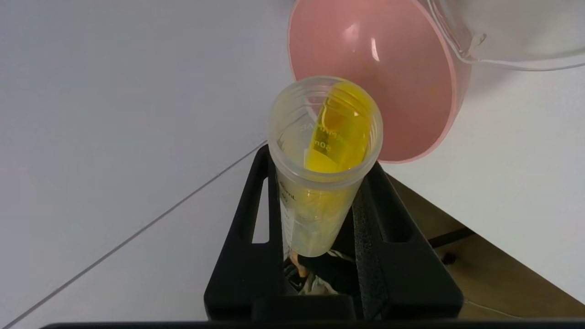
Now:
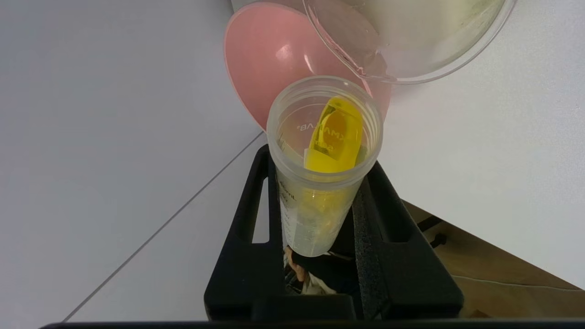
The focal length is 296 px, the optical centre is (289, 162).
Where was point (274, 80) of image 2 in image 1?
[333, 61]
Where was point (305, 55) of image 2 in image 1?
[372, 38]
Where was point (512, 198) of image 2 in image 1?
[575, 225]
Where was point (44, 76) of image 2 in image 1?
[107, 19]
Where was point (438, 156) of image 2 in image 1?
[495, 167]
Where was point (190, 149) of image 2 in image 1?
[230, 122]
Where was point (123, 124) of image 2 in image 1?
[172, 84]
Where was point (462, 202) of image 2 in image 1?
[511, 221]
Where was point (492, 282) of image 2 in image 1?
[496, 311]
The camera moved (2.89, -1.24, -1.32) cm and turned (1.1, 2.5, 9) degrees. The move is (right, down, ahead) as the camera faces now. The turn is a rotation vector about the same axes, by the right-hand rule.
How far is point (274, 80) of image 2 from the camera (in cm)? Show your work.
Match in image 1: (333, 61)
Lens distortion: small
Without the rotation = (333, 61) rotated by (-1.1, -2.5, -9) degrees = (304, 63)
Disparity in x = 304 - 274 = 30 px
Pixels from centre = 304 - 289 = 15 px
Depth = (focal length * move right - pixels from centre * move ahead) / disparity = (296 * 2.89 - 15 * (-1.32)) / 30 = (855.44 - (-19.8)) / 30 = 875.24 / 30 = 29.2 cm
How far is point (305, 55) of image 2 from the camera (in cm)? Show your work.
Match in image 1: (372, 38)
Lens distortion: small
Without the rotation = (372, 38) rotated by (-1.1, -2.5, -9) degrees = (338, 36)
Disparity in x = 338 - 305 = 33 px
Pixels from centre = 338 - 289 = 49 px
Depth = (focal length * move right - pixels from centre * move ahead) / disparity = (296 * 2.89 - 49 * (-1.32)) / 33 = (855.44 - (-64.68)) / 33 = 920.12 / 33 = 27.9 cm
